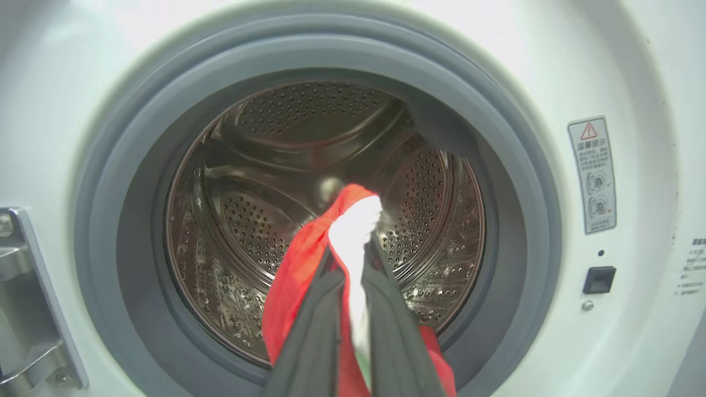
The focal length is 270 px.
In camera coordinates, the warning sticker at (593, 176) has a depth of 17.1 cm.
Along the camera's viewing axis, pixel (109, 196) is 15.6 cm out.
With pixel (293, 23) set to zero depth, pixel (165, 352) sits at 6.7 cm.
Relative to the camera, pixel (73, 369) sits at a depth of 17.9 cm.
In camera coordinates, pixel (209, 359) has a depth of 24.1 cm.
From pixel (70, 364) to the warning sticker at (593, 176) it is 38.0 cm.
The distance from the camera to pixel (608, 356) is 20.0 cm.
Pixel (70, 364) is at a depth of 17.7 cm.
